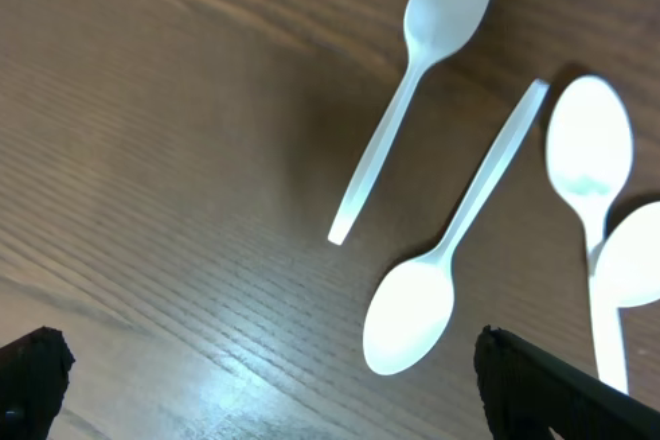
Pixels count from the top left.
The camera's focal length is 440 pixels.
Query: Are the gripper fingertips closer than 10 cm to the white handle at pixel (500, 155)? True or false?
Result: false
